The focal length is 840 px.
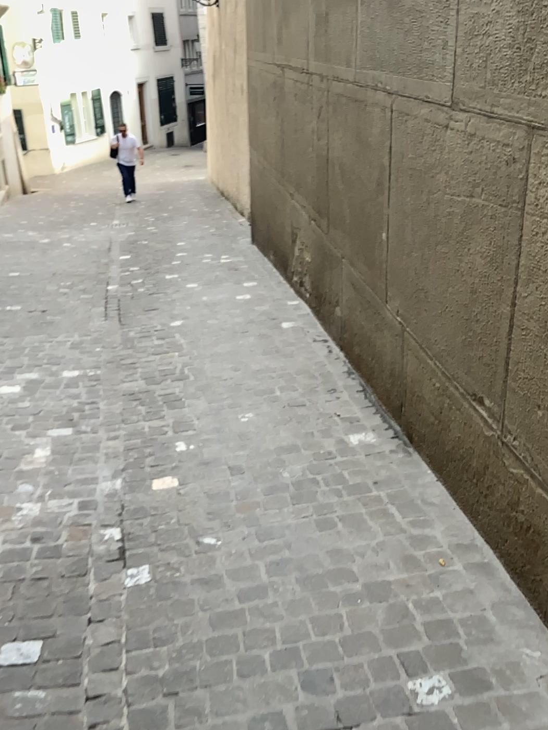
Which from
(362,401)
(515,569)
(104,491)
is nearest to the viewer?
(515,569)

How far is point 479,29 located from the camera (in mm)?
2392

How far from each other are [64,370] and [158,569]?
2219 mm

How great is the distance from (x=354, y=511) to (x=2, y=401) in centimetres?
212

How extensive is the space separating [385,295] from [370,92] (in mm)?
891

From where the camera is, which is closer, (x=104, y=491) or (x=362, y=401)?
(x=104, y=491)

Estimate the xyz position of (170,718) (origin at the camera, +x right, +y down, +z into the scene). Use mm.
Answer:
(-252, 863, 2064)

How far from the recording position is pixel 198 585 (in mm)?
2601

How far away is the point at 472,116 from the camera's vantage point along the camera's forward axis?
8.23 feet

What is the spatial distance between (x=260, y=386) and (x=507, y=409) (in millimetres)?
2044

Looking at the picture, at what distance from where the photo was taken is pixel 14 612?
2.53 meters

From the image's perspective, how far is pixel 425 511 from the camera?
2906 millimetres

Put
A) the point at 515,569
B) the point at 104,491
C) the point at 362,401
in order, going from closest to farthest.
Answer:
the point at 515,569, the point at 104,491, the point at 362,401

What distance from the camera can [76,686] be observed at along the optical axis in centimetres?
220

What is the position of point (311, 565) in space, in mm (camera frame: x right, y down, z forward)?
(118, 630, 2639)

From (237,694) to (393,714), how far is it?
0.39 meters

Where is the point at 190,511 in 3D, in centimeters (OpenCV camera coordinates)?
(-31, 53, 308)

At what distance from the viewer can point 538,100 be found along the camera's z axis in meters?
2.07

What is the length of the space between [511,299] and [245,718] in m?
1.29

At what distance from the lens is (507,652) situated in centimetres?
217

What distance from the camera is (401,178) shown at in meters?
3.27
